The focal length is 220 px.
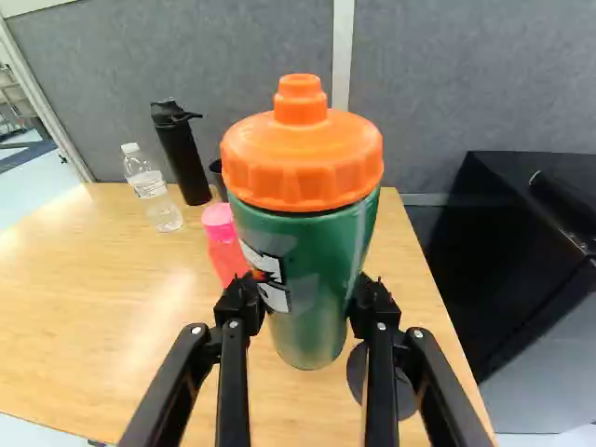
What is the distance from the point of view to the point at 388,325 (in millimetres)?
130

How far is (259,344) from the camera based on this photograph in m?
0.340

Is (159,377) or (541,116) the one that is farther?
(541,116)

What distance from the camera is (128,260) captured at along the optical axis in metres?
0.477

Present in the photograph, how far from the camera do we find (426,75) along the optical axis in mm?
519

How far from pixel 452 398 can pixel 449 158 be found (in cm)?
70.6

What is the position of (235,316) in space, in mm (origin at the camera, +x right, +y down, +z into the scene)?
(-40, 47, 125)

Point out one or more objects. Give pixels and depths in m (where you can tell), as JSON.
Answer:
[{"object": "green bottle", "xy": [312, 237]}, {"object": "wooden table", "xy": [101, 317], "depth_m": 0.374}, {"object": "orange cap", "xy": [303, 164]}]

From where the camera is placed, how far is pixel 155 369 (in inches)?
12.19

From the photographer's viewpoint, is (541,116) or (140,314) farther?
(541,116)

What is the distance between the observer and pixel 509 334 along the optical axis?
1.380 ft

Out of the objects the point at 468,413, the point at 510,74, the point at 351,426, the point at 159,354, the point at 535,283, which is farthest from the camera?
the point at 510,74

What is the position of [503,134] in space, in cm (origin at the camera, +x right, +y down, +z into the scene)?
(52.2, -26.0, 57.6)

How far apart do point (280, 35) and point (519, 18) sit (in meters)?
0.507

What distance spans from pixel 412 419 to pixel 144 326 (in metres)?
0.408

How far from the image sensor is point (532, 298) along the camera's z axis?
37.8 cm

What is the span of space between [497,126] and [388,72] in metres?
0.321

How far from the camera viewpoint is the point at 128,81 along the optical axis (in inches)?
23.33
